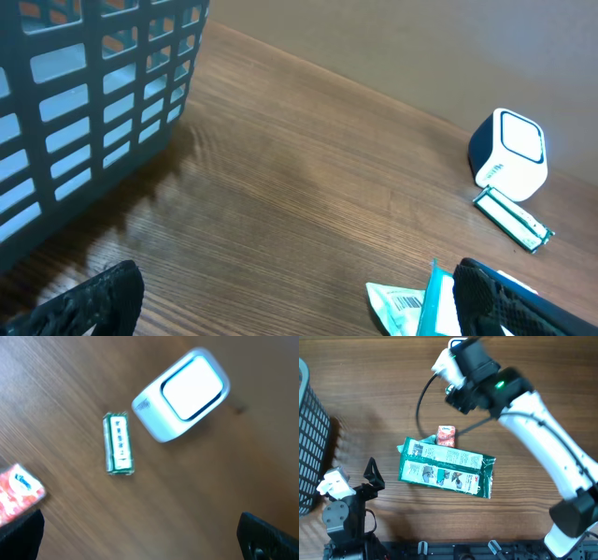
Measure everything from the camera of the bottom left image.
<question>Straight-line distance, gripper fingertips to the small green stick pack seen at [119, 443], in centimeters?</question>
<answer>approx 21.9 centimeters</answer>
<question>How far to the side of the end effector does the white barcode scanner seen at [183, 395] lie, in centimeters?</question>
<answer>6.2 centimeters to the right, more or less.</answer>
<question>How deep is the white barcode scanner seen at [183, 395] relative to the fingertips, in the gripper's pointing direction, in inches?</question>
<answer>Approx. 9.3 inches.</answer>
